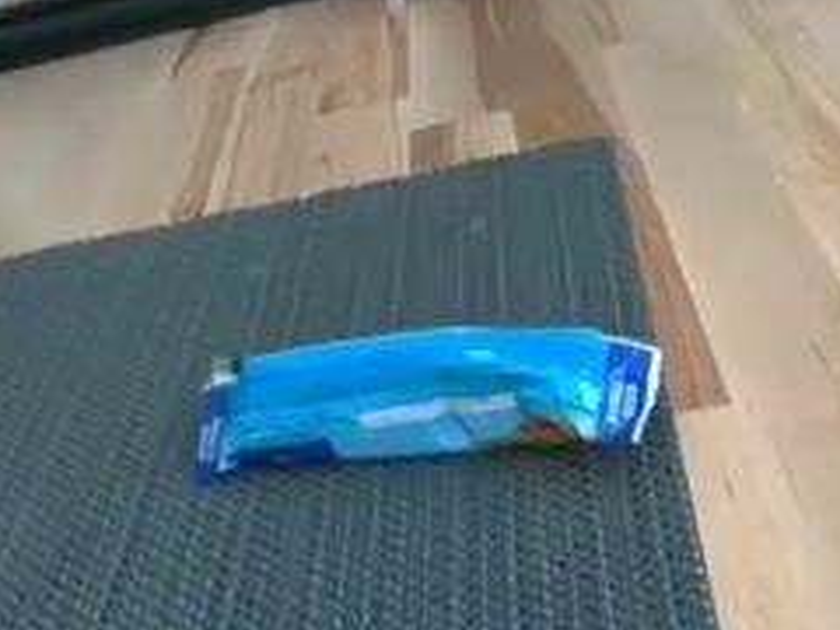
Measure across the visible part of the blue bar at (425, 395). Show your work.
True size ≈ 3.5 cm
Edge pixels: (421, 329), (430, 458)
Apparent size = sqrt((430 - 421)^2 + (458 - 329)^2) = 129 px
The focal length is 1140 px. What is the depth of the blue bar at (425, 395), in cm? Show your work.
Distance = focal length * true size / apparent size = 1140 * 3.5 / 129 = 30.9 cm
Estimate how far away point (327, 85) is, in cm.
56.1
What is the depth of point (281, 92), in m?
0.565
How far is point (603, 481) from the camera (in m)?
0.291
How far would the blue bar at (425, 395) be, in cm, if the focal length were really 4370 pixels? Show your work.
Distance = focal length * true size / apparent size = 4370 * 3.5 / 129 = 118.6 cm
